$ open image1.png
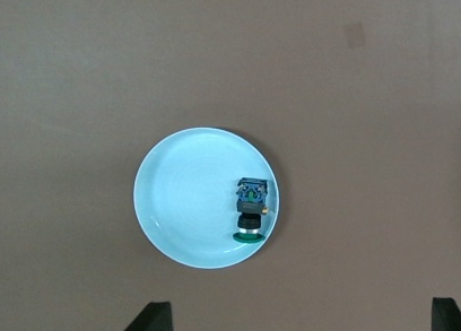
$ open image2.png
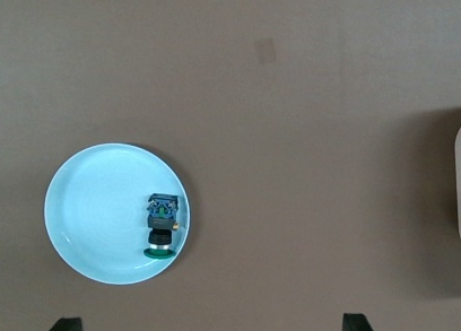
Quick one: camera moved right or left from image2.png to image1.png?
Left
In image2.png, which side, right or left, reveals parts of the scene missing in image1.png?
Right
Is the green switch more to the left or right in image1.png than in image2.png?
Right
